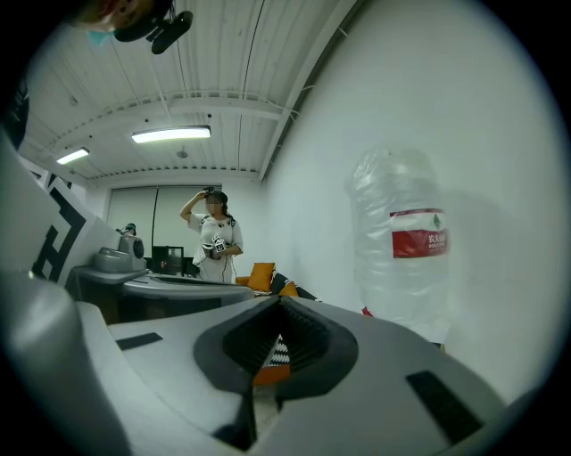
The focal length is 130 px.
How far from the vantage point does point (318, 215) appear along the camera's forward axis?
1.06 m

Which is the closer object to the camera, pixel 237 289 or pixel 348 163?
pixel 237 289

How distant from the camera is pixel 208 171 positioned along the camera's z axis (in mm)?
2831

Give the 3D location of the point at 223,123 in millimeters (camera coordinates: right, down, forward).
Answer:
(-900, -1600, 1611)

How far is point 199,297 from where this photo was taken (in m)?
0.07

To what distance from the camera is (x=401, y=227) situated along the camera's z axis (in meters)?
0.23

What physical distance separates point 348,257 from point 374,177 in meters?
0.56

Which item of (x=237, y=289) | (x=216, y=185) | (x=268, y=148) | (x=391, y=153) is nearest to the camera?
(x=237, y=289)

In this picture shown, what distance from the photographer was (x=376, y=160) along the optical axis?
28.1 centimetres

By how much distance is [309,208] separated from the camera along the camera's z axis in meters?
1.20

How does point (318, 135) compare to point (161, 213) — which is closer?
point (318, 135)

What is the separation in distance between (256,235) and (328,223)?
214.0 cm

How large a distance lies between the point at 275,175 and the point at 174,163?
2340 mm

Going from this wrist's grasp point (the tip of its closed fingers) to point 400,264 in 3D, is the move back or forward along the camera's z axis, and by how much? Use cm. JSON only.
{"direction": "forward", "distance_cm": 12.3}

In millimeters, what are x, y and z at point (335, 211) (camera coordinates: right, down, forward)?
(348, -122, 860)

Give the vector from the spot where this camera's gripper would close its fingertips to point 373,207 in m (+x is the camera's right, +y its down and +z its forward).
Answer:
(0.227, -0.109, 0.186)

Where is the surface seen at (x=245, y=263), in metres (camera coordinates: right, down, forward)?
(-0.783, 0.692, 2.694)

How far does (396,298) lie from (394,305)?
0.057ft

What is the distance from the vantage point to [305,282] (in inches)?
47.75

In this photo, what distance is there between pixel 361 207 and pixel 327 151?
0.82 meters

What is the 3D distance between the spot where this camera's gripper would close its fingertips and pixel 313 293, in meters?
1.12

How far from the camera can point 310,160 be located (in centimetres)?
117.3

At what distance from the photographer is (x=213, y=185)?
296.2cm

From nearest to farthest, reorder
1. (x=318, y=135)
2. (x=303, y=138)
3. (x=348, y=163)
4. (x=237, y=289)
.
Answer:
(x=237, y=289) < (x=348, y=163) < (x=318, y=135) < (x=303, y=138)

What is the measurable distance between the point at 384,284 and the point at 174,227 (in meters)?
3.64

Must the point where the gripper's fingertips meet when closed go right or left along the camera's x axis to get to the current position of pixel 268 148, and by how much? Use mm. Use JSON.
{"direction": "left", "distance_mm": 239}
